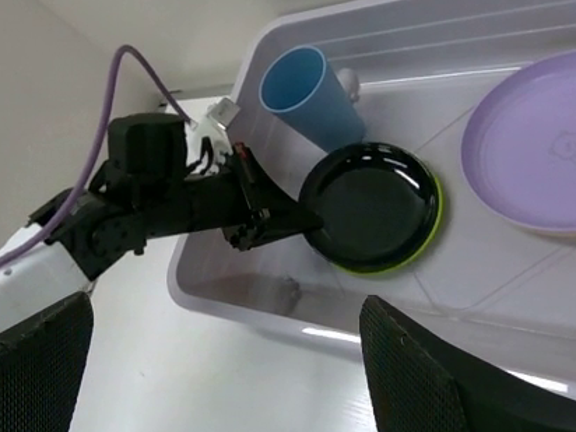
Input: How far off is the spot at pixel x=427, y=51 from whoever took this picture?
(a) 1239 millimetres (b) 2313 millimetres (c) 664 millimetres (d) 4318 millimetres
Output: c
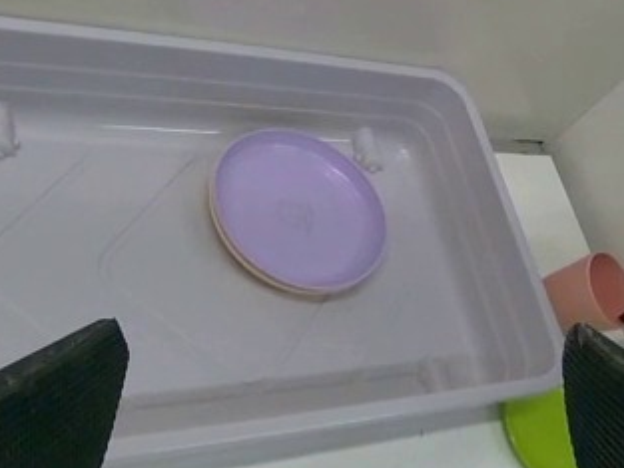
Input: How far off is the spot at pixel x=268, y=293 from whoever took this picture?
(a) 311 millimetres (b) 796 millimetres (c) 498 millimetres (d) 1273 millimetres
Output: b
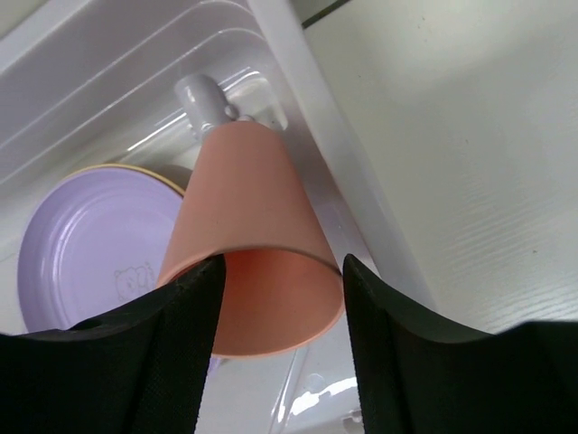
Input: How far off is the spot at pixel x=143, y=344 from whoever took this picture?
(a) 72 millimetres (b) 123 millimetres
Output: a
